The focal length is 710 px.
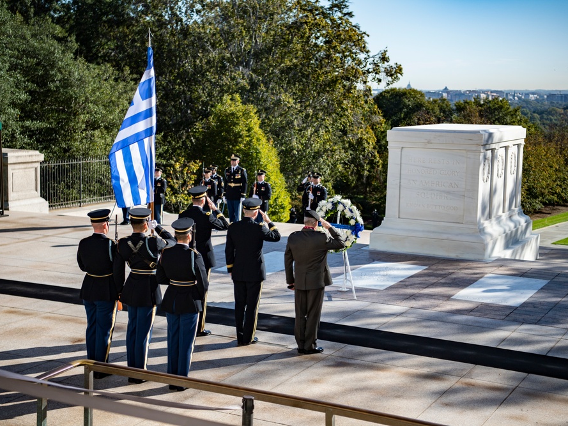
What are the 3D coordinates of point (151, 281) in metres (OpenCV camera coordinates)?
(-1.32, 0.68, 7.00)

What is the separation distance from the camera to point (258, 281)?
8132 mm

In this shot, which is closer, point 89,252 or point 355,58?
point 89,252

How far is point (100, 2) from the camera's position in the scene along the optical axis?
112 ft

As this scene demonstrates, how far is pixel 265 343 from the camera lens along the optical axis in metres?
8.26

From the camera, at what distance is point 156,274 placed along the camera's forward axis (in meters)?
6.90

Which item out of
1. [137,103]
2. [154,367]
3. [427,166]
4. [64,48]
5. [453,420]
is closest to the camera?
[453,420]

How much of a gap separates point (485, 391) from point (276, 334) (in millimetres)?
2744

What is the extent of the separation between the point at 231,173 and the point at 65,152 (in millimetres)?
13245

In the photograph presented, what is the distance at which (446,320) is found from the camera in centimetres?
936

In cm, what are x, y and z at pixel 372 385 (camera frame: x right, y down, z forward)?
(87, 170, 697)

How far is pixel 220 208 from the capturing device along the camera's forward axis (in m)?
21.2

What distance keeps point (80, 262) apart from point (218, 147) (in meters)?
20.1

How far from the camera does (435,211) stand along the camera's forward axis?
45.9 feet

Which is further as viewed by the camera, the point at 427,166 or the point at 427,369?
the point at 427,166

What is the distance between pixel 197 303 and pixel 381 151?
41980mm

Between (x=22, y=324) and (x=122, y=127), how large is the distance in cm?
276

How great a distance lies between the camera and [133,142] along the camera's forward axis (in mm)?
8641

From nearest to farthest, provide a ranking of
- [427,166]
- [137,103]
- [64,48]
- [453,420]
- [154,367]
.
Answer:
[453,420], [154,367], [137,103], [427,166], [64,48]

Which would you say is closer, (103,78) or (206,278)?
(206,278)

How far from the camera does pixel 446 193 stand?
1385 centimetres

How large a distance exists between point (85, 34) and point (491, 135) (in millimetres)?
25455

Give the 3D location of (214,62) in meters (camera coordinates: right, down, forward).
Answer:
(-3.07, -6.68, 31.46)
